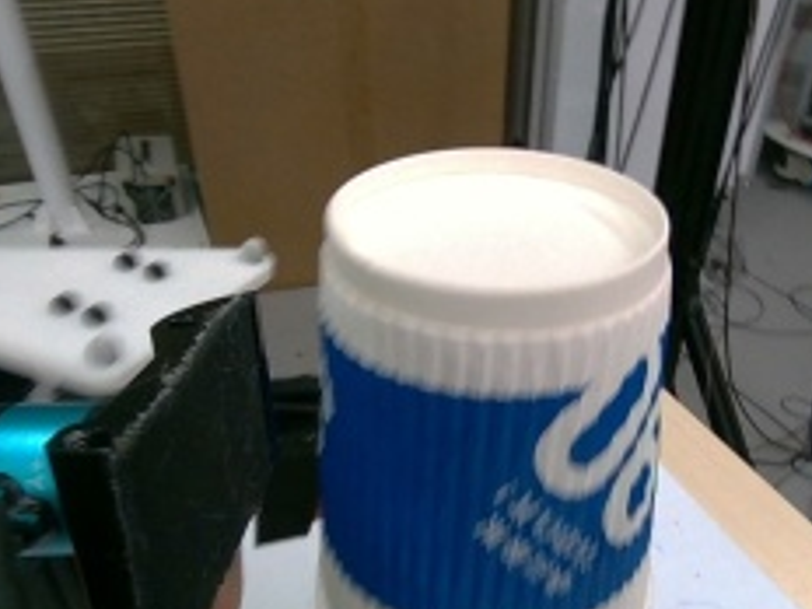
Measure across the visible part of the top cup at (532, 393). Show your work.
True span ~ 5.6 cm
Edges: (327, 393), (656, 393)
Apparent span = 656 - 327 = 329 px
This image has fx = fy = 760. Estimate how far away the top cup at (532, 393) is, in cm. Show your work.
Depth = focal length * true span / apparent span = 760 * 5.6 / 329 = 12.9 cm
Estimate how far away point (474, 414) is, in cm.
11.5
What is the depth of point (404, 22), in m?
1.60
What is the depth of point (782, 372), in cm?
173.6
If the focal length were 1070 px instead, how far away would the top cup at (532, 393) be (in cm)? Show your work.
Depth = focal length * true span / apparent span = 1070 * 5.6 / 329 = 18.2 cm
